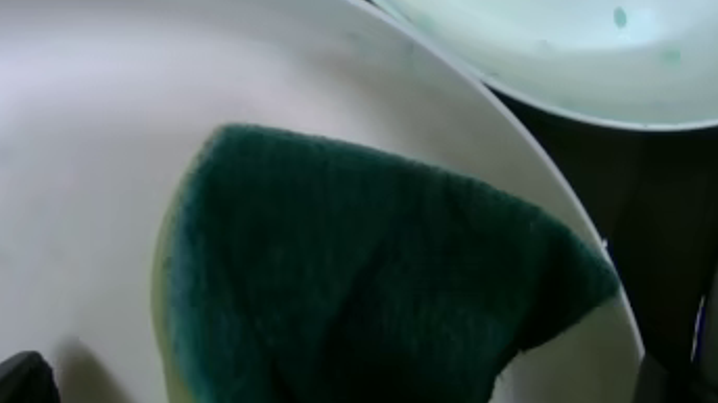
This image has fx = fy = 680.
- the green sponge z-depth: 9 centimeters
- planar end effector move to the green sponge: right 0 centimeters / up 2 centimeters
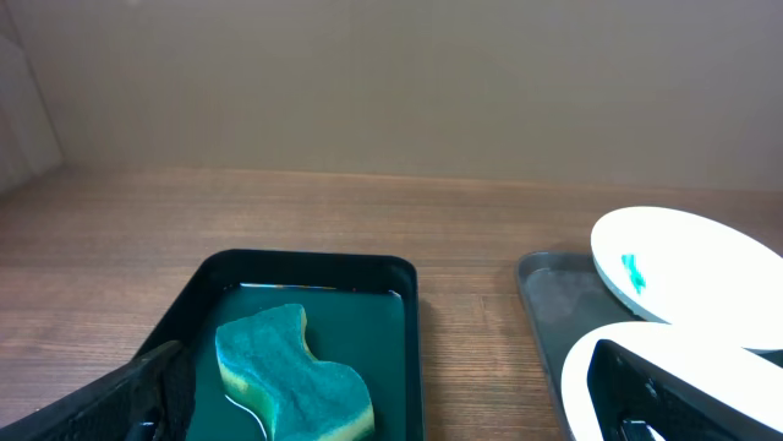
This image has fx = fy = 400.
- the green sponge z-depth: 24 centimeters
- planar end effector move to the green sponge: left 5 centimeters / down 13 centimeters
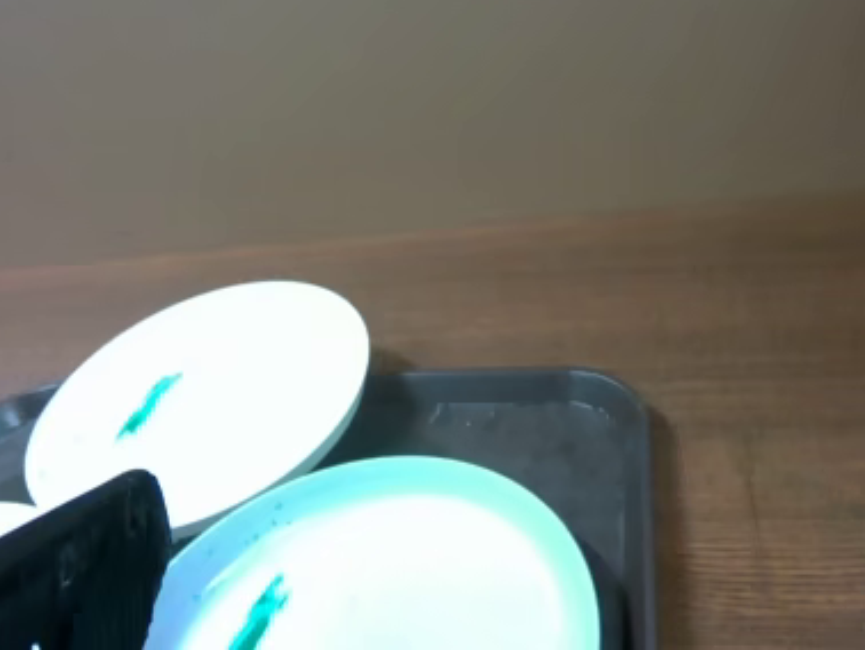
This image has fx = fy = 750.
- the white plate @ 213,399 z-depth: 43 centimeters
